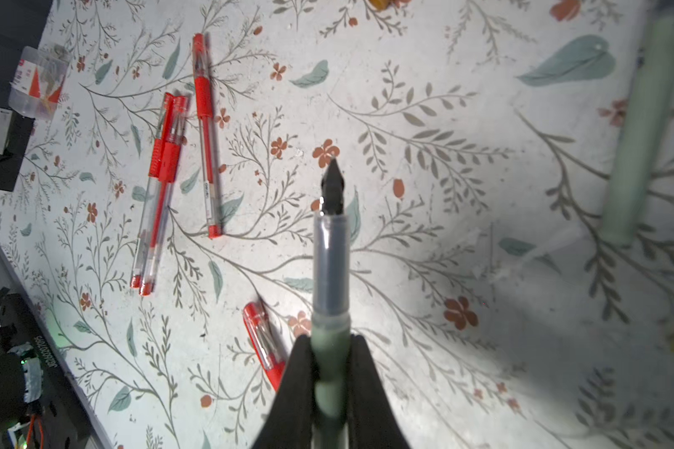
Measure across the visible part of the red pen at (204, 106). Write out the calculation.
Real size ≈ 14.8 cm
Edge pixels: (198, 33), (215, 237)
Apparent size = √((215 - 198)² + (237 - 33)²) = 205 px
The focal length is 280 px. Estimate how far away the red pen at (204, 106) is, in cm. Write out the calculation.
Distance = focal length × real size / apparent size = 280 × 14.8 / 205 = 20.2 cm
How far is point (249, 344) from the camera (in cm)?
18.1
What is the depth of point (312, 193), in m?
0.17
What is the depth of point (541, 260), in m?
0.12
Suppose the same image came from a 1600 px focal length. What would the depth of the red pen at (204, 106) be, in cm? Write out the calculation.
Distance = focal length × real size / apparent size = 1600 × 14.8 / 205 = 115.5 cm
